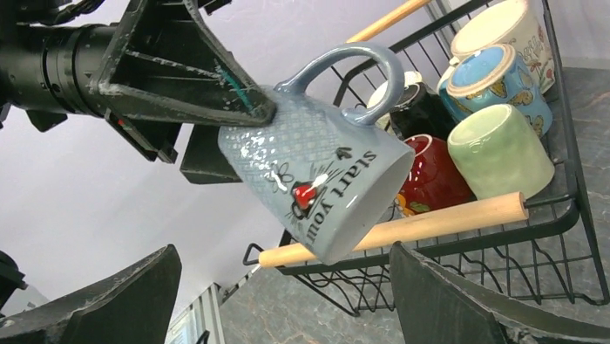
Rotating the image by a half turn, which half holds the light green mug located at (499,149), right or left? left
With sorted(objs, key=lambda o: -o.x), would the light green mug located at (499,149) appear before or after a detection at the image's centre column? before
